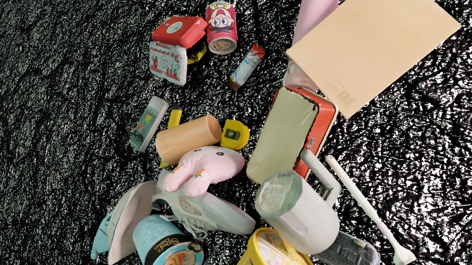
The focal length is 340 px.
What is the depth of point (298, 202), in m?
0.451
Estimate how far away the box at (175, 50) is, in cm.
77.5
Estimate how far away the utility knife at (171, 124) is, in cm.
76.9
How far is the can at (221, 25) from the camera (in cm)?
72.8
